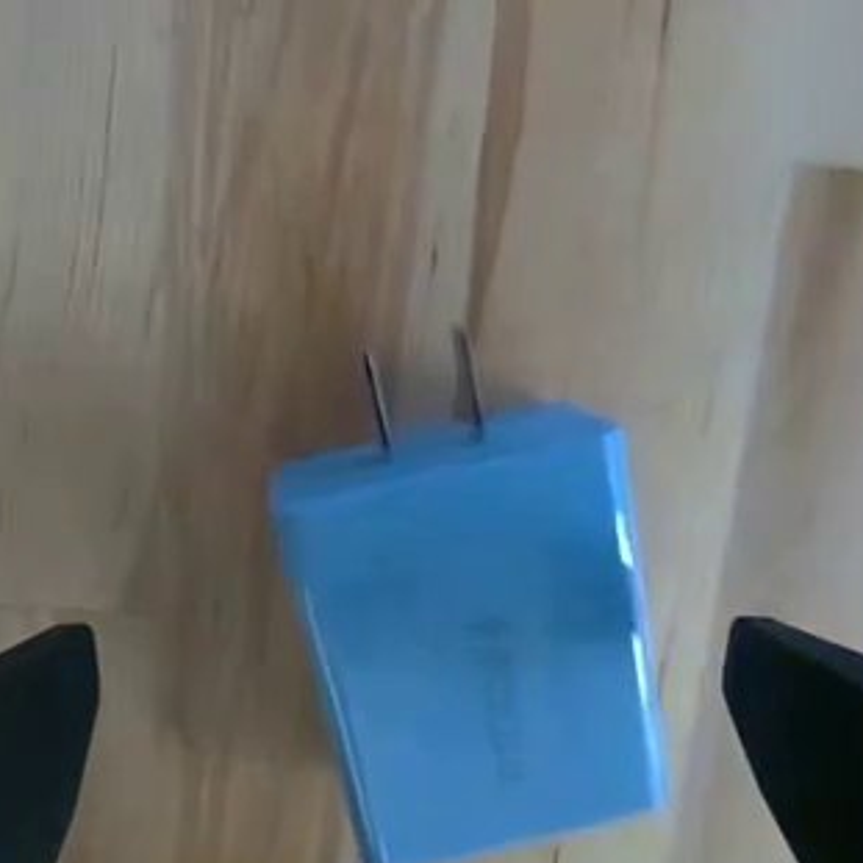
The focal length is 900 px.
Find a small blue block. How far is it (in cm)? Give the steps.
Pixel: (459, 545)
Endpoints: (317, 674), (643, 597)
Span in the image = √((643 - 317)² + (674 - 597)²) = 335 px
Actual span ≈ 4.2 cm
Distance = focal length × actual span / span in the image = 900 × 4.2 / 335 = 11.3 cm
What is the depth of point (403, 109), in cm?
12.4
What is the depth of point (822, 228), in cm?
13.2
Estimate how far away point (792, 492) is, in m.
0.140
